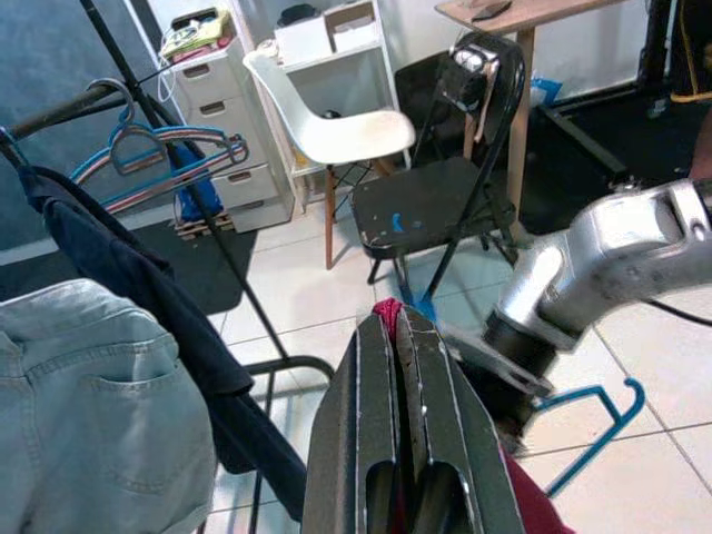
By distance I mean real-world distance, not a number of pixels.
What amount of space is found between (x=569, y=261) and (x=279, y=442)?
524 millimetres

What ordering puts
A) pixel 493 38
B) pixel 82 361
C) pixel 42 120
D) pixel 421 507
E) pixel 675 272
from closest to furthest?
pixel 421 507 < pixel 675 272 < pixel 82 361 < pixel 42 120 < pixel 493 38

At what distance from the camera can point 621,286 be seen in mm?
277

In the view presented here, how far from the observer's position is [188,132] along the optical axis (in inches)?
32.21

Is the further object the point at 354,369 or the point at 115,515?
the point at 115,515

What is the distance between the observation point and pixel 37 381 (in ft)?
1.310

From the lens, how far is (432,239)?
3.435 feet

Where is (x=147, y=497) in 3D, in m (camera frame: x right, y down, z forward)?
(-0.216, 0.241, 0.462)

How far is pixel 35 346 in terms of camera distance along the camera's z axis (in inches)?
15.70

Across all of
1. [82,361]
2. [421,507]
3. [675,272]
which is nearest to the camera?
[421,507]

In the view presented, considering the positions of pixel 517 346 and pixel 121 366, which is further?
pixel 121 366

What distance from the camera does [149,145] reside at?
2.618 ft

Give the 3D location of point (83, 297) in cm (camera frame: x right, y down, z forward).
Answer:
(-26.4, 3.3, 43.6)

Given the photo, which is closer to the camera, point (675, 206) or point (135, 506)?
point (675, 206)

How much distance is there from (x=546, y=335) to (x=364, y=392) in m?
0.269

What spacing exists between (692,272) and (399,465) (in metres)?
0.262

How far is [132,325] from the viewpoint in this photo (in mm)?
469

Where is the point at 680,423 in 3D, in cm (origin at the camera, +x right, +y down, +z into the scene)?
(67.7, 33.5, 94.0)

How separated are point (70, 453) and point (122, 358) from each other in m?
0.095

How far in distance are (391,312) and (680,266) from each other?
23.3 centimetres

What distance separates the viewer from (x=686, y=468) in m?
0.876

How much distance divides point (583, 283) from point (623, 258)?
2.9 centimetres

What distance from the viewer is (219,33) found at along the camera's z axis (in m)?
1.797
